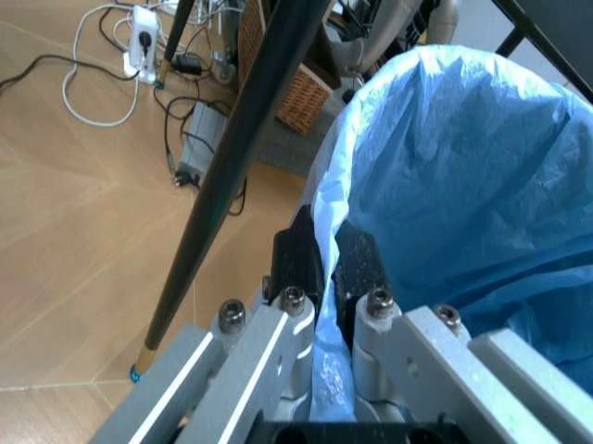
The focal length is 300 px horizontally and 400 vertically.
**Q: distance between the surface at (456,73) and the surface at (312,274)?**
About 119 mm, straight-line.

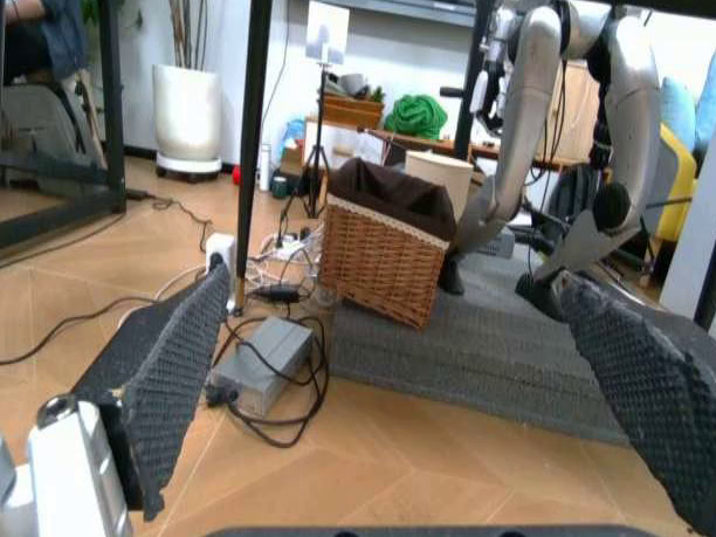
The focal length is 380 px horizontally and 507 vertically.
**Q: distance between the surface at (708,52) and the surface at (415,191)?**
About 2224 mm, straight-line.

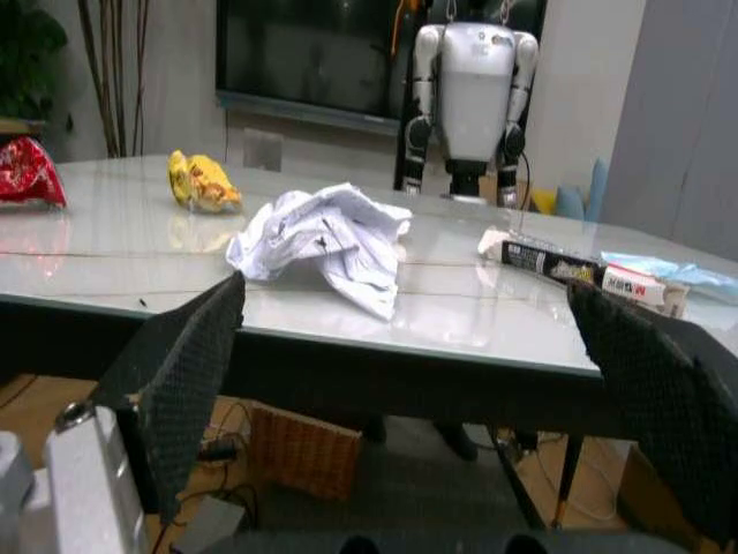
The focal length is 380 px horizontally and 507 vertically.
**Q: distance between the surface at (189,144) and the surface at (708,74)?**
About 2713 mm, straight-line.

